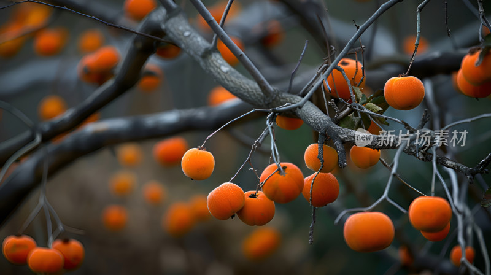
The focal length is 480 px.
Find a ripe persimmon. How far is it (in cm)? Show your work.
Location: (368, 231)
Edge pixels: (344, 232), (393, 230)
Apparent size = √((393 - 344)² + (232 - 230)²) = 49 px
True size ≈ 6.2 cm
Depth = focal length × true size / apparent size = 480 × 6.2 / 49 = 60.7 cm
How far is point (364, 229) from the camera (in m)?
0.592
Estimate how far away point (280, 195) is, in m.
0.640
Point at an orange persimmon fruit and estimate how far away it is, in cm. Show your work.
Location: (282, 182)
Edge pixels: (260, 182), (303, 182)
Apparent size = 303 - 260 = 43 px
True size ≈ 5.8 cm
Depth = focal length × true size / apparent size = 480 × 5.8 / 43 = 64.7 cm
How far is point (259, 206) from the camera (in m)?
0.682
